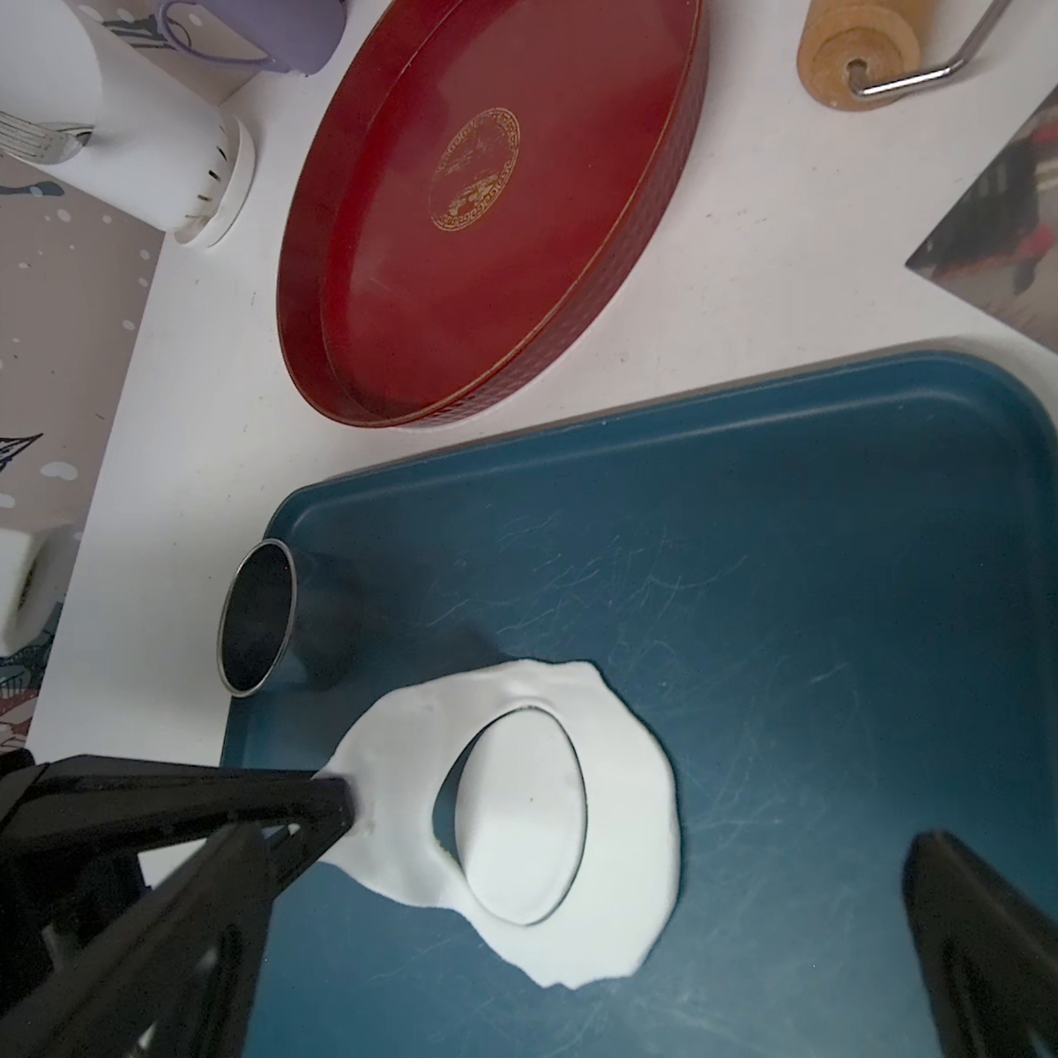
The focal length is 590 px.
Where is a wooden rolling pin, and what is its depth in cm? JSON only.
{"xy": [848, 38], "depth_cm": 19.1}
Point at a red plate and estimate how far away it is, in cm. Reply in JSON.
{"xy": [507, 130], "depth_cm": 32.6}
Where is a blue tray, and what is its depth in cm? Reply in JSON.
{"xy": [795, 548], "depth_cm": 19.1}
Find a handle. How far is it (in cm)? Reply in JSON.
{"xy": [266, 60], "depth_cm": 49.2}
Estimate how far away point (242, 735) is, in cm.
33.2
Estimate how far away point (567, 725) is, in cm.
21.8
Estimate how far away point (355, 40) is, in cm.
47.1
